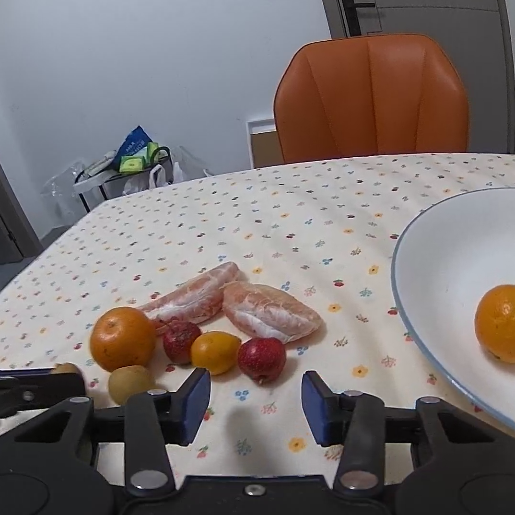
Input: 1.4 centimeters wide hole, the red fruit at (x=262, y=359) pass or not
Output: No.
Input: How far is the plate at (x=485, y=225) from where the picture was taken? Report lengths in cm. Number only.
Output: 20.7
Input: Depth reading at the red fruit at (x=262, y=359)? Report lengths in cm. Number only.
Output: 17.9
